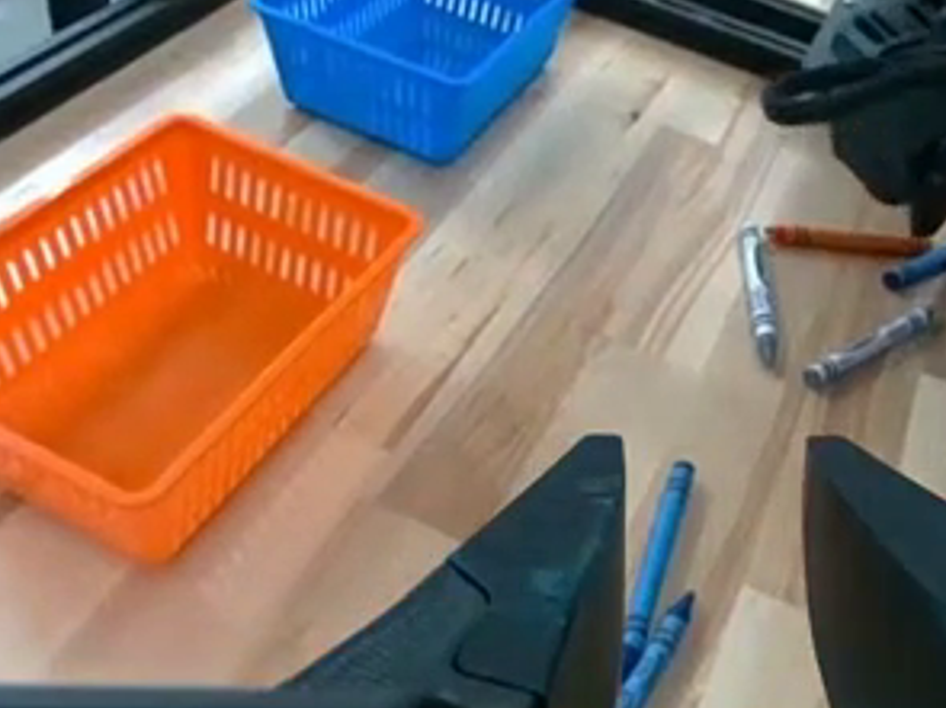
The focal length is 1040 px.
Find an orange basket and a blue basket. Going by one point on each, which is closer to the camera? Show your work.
Orange basket: pixel (113, 350), depth ≈ 38.2 cm
Blue basket: pixel (412, 17), depth ≈ 59.6 cm
Comparison: 38.2 < 59.6
Closer: orange basket
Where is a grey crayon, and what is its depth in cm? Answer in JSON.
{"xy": [838, 363], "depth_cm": 44.6}
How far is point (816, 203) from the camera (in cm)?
54.4
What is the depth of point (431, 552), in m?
0.349
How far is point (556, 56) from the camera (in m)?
0.603
